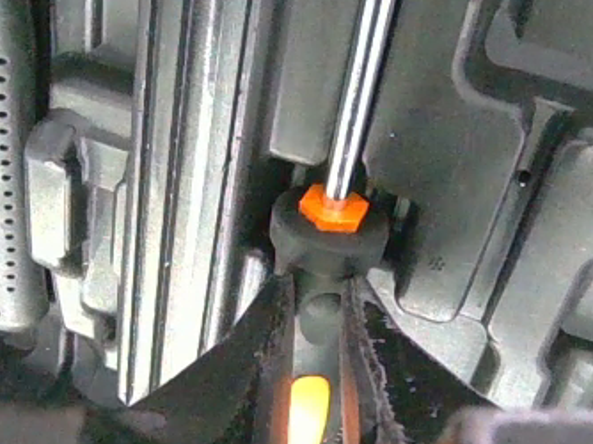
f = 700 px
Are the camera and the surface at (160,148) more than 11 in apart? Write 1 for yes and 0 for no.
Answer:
0
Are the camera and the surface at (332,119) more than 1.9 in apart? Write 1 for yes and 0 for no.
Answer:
1
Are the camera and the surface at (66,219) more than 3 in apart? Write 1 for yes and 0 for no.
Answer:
1
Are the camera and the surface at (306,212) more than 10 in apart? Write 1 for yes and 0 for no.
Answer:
0
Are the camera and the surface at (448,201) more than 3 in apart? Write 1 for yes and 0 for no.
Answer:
1
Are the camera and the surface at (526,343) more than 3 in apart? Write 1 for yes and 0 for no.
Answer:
1
